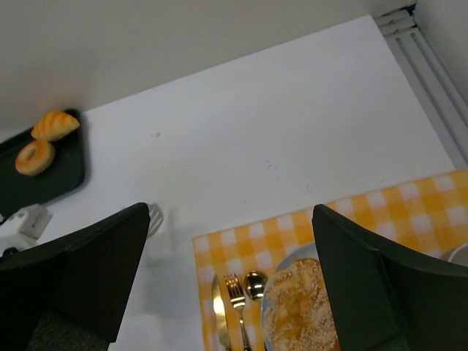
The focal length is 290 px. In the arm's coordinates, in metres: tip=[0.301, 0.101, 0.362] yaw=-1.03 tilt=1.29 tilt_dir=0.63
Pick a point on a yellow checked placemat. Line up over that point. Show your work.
Yellow checked placemat: at (421, 215)
Going straight down, the gripper lands at: (292, 262)
Gap right in the picture ~ 0.187 m
Gap up in the picture ~ 0.073 m
Picture right, in the arm's axes = (cos(yaw), sin(yaw)) = (cos(-1.03), sin(-1.03)) = (0.515, -0.857)
Picture up, in the arm's axes = (-sin(yaw), cos(yaw)) = (0.857, 0.515)
Move = gap right * picture right + gap up * picture up = 0.187 * (0.515, -0.857) + 0.073 * (0.857, 0.515) = (0.159, -0.123) m
Target = tip + move = (0.301, 0.101) + (0.159, -0.123) = (0.460, -0.022) m
Distance to move = sqrt(0.159**2 + (-0.123)**2) = 0.201 m
Lined up before moving (within 0.02 m)? 0.201 >= 0.02, so no
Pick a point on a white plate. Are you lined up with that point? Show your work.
White plate: at (308, 251)
Going straight down, the gripper lands at: (292, 262)
Gap right in the picture ~ 0.016 m
Gap up in the picture ~ 0.022 m
Picture right, in the arm's axes = (cos(yaw), sin(yaw)) = (cos(-1.03), sin(-1.03)) = (0.515, -0.857)
Picture up, in the arm's axes = (-sin(yaw), cos(yaw)) = (0.857, 0.515)
Move = gap right * picture right + gap up * picture up = 0.016 * (0.515, -0.857) + 0.022 * (0.857, 0.515) = (0.027, -0.002) m
Target = tip + move = (0.301, 0.101) + (0.027, -0.002) = (0.328, 0.099) m
Distance to move = sqrt(0.027**2 + (-0.002)**2) = 0.027 m
Lined up (within 0.02 m)? 0.027 >= 0.02, so no
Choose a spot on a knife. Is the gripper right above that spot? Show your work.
Knife: at (218, 305)
Going straight down, the gripper lands at: (292, 262)
Gap right in the picture ~ -0.137 m
Gap up in the picture ~ -0.054 m
Picture right, in the arm's axes = (cos(yaw), sin(yaw)) = (cos(-1.03), sin(-1.03)) = (0.515, -0.857)
Picture up, in the arm's axes = (-sin(yaw), cos(yaw)) = (0.857, 0.515)
Move = gap right * picture right + gap up * picture up = -0.137 * (0.515, -0.857) + (-0.054) * (0.857, 0.515) = (-0.117, 0.090) m
Target = tip + move = (0.301, 0.101) + (-0.117, 0.090) = (0.184, 0.191) m
Distance to move = sqrt((-0.117)**2 + 0.090**2) = 0.148 m
Lined up (within 0.02 m)? 0.148 >= 0.02, so no
